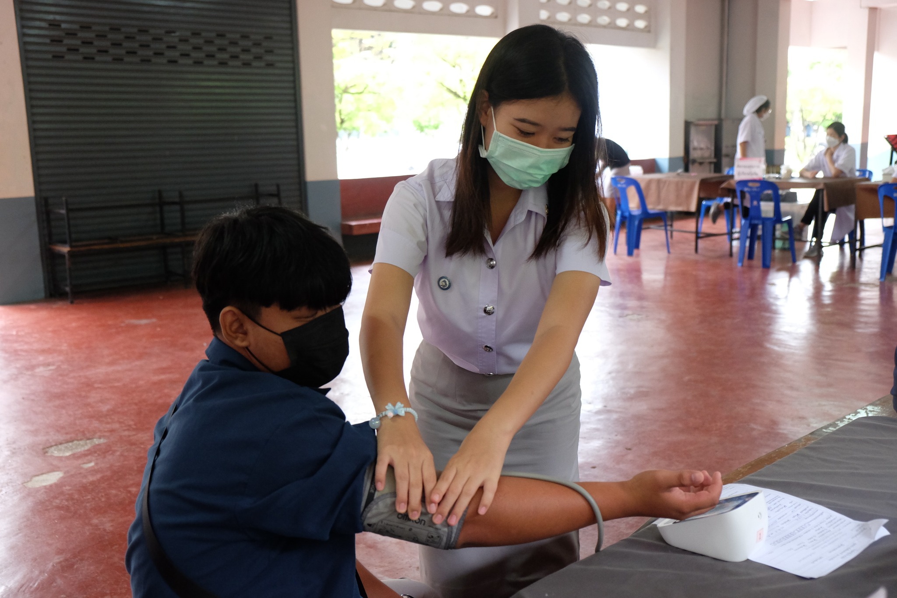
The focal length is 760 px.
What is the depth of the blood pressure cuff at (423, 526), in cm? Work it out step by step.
Edges: (363, 495), (463, 519)
True span: about 12.7 cm
Apparent span = sqrt((463 - 363)^2 + (519 - 495)^2) = 103 px
Distance from the camera = focal length * true span / apparent span = 760 * 12.7 / 103 = 93.7 cm
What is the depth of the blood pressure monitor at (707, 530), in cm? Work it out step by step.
Edges: (662, 537), (767, 510)
True span: about 14.6 cm
Apparent span = sqrt((767 - 662)^2 + (537 - 510)^2) = 108 px
Distance from the camera = focal length * true span / apparent span = 760 * 14.6 / 108 = 102.7 cm
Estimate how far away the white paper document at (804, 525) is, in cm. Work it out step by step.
Edges: (722, 491), (888, 534)
True span: about 24.1 cm
Apparent span = sqrt((888 - 722)^2 + (534 - 491)^2) = 171 px
Distance from the camera = focal length * true span / apparent span = 760 * 24.1 / 171 = 107.1 cm
